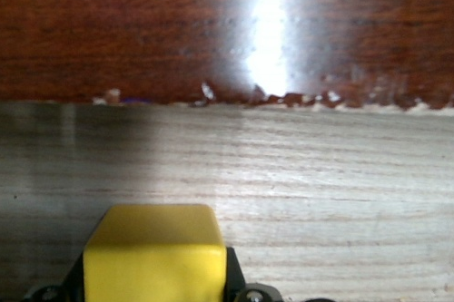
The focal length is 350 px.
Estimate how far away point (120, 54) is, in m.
0.07
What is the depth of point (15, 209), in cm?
16.2
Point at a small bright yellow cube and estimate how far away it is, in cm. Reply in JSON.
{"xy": [153, 258], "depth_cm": 12.1}
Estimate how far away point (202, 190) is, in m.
0.17
